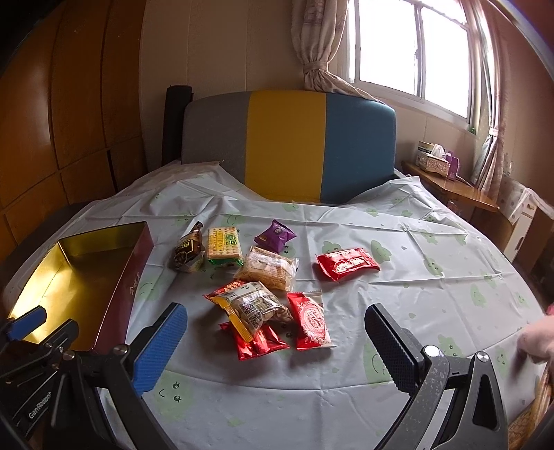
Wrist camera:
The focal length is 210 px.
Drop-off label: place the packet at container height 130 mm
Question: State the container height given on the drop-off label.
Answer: 130 mm

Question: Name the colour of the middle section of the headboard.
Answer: Mustard yellow.

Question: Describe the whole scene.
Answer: Several colourful snack packets lie on a pale, leaf-patterned sheet in a bedroom, with an open container with a shiny gold inside on the left. Behind them is a padded headboard, with a bright window and patterned curtains to the right. Parts of black and blue robotic grippers reach in from the lower edges.

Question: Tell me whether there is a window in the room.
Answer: Yes, there is a window in the room.

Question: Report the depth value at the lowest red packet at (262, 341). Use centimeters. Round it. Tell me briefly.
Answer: The distance between the lens and the lowest red packet at (262, 341) is 20 cm.

